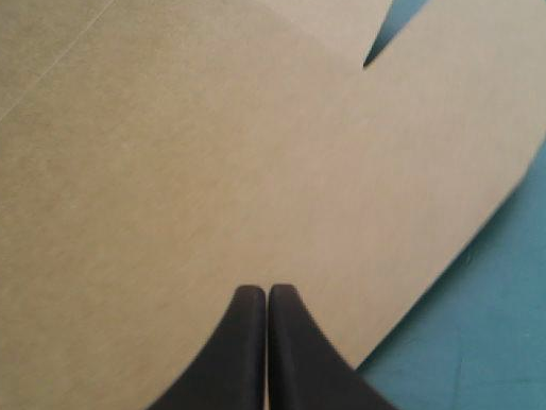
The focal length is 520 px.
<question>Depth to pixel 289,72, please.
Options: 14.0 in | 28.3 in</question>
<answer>14.0 in</answer>
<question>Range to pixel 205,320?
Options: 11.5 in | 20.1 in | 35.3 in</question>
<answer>11.5 in</answer>
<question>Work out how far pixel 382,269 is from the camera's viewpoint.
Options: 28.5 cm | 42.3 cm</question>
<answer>28.5 cm</answer>
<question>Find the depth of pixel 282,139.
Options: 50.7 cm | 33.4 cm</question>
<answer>33.4 cm</answer>
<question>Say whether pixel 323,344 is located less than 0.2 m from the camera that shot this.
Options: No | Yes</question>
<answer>Yes</answer>
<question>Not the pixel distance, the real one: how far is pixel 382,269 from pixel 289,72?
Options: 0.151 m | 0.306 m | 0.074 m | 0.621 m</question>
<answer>0.151 m</answer>
